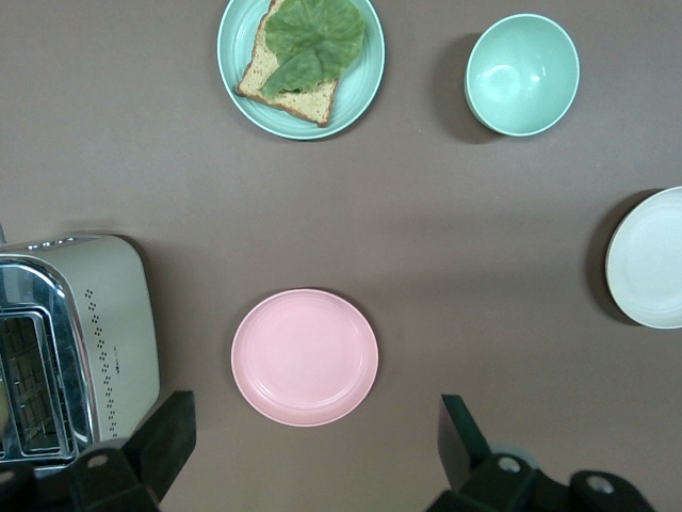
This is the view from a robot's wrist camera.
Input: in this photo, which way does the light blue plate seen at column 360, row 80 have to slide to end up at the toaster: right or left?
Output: Left.
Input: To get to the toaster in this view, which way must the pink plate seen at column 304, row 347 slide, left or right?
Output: Left.
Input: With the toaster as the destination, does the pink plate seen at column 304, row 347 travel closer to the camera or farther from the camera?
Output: Closer.
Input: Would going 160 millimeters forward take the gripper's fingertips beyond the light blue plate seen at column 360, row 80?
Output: No.
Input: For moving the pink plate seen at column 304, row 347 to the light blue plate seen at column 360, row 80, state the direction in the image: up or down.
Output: Up.
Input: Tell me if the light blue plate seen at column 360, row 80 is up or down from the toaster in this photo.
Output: Up.
